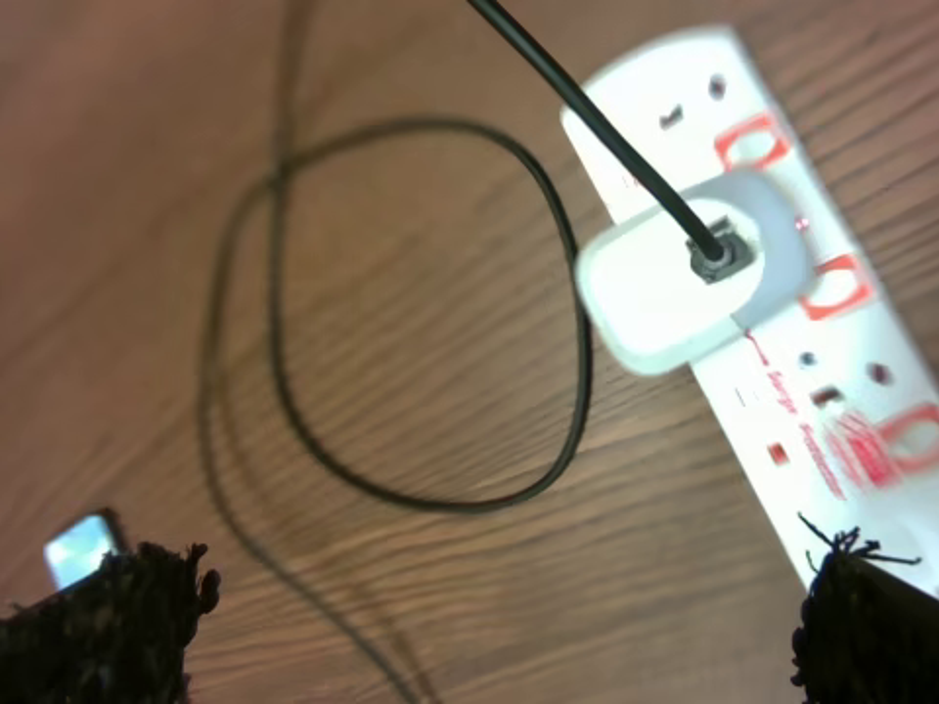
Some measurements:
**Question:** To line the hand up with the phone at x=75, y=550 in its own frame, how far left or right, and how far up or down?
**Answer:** Left: 28.8 centimeters and down: 22.4 centimeters

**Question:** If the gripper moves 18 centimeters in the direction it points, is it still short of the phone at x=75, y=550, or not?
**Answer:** Yes

